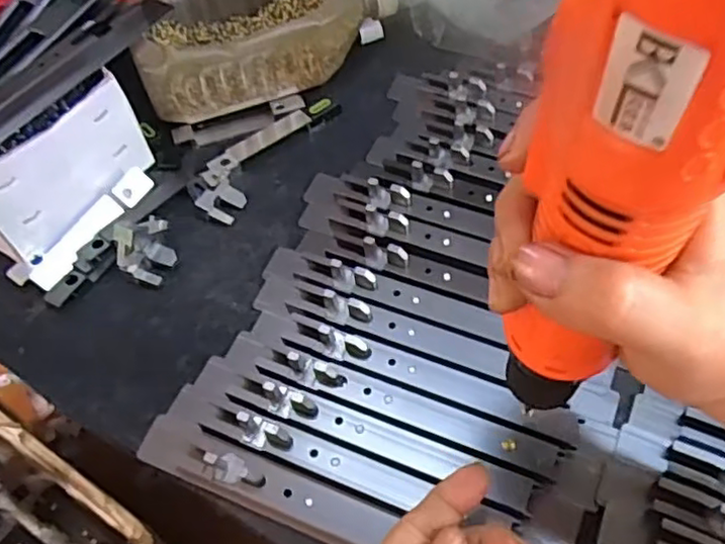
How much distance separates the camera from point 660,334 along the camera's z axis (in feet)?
0.530

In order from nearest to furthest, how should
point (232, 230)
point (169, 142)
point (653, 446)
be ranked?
point (653, 446)
point (232, 230)
point (169, 142)

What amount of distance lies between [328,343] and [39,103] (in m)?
0.237

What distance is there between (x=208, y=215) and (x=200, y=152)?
7.0 cm

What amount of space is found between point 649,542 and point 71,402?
0.319m

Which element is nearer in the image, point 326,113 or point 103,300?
point 103,300

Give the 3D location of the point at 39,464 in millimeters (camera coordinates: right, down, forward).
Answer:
(-335, 200, 704)

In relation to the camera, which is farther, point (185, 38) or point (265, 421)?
point (185, 38)

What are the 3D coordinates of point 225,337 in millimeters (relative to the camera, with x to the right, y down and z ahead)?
(-82, 39, 403)

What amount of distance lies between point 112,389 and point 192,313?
0.064 meters

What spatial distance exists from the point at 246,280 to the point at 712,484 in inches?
11.33

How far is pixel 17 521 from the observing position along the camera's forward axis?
69.0 centimetres

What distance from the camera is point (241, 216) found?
0.460m

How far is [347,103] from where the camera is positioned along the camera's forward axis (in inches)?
20.26

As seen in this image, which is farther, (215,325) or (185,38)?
(185,38)

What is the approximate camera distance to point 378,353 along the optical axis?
37.0 cm

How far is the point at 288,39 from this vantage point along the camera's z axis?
48.5 centimetres

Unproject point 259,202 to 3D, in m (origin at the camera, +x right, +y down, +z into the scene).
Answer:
(-0.071, -0.048, 0.467)

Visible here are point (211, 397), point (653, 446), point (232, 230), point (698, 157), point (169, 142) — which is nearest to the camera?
point (698, 157)

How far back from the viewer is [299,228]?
1.474 feet

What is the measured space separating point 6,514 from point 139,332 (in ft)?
1.347

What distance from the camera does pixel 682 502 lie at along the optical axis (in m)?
0.312

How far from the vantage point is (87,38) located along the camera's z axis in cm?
44.3
